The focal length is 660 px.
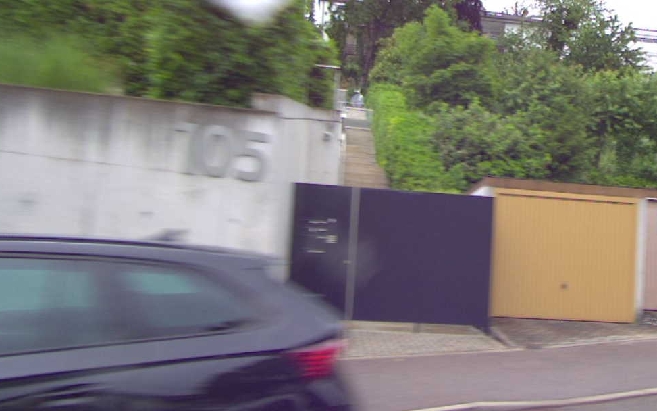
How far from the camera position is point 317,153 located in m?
14.2

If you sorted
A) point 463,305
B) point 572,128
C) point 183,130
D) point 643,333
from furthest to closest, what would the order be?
point 572,128, point 463,305, point 643,333, point 183,130

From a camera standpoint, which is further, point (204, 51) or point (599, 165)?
point (599, 165)

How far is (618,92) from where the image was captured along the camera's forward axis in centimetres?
2302

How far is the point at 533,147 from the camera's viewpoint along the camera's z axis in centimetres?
1819

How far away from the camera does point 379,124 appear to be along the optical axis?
23.6 meters

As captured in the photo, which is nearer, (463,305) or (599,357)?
(599,357)

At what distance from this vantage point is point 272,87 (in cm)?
856

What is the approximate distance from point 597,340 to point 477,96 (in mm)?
14775

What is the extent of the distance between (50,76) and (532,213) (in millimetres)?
7494

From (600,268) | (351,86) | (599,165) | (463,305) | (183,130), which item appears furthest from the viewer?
(351,86)

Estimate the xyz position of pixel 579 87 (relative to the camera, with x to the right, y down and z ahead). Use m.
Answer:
(8.83, -4.05, 22.57)

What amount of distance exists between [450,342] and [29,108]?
213 inches

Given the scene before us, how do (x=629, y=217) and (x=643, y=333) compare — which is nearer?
(x=643, y=333)

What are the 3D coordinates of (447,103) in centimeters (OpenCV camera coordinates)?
(403, -331, 2229)

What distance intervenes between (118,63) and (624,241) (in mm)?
9446

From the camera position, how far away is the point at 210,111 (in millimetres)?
7329

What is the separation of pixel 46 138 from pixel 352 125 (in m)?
24.8

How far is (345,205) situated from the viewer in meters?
10.4

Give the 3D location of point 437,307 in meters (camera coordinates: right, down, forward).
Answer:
(1.71, 1.53, 10.26)

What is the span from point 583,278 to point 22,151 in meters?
8.63

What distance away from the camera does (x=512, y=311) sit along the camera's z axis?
11166 mm

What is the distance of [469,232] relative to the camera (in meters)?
10.3
